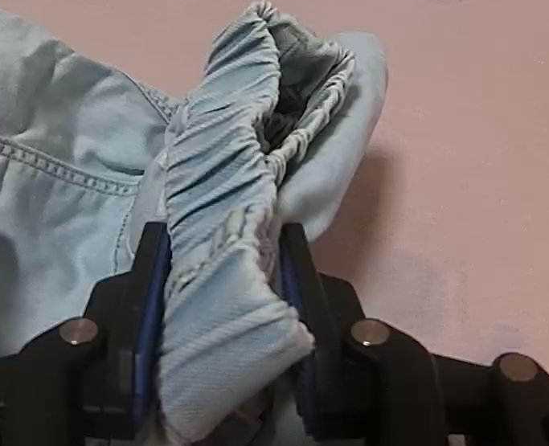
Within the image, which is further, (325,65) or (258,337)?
(325,65)

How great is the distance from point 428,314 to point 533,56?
200mm

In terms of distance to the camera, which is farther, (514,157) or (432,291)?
(514,157)

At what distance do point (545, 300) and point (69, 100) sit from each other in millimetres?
211

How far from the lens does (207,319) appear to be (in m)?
0.092

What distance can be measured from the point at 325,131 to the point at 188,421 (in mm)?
87

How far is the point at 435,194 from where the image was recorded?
0.760 feet

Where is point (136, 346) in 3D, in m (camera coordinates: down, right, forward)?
(0.022, -0.022, 0.080)

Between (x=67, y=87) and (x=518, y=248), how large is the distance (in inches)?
8.00

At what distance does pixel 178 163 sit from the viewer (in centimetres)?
12.7

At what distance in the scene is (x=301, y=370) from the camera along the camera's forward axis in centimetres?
8.4

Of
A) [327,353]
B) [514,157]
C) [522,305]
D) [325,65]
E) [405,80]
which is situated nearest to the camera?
[327,353]

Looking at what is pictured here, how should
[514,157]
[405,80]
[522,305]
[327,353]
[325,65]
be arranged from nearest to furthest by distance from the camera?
1. [327,353]
2. [325,65]
3. [522,305]
4. [514,157]
5. [405,80]

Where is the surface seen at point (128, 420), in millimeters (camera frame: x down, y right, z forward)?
(31, -21, 70)

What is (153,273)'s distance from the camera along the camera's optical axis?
0.098 metres

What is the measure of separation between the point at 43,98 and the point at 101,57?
0.643 ft

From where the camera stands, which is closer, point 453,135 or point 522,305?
point 522,305

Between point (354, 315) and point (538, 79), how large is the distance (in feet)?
0.839

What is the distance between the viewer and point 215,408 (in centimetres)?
9.1

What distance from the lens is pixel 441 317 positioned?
19.4 cm

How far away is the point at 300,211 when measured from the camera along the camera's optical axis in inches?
4.98

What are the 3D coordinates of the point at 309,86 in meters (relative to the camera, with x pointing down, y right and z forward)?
(-0.041, 0.011, 0.145)

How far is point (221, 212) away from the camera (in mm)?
117
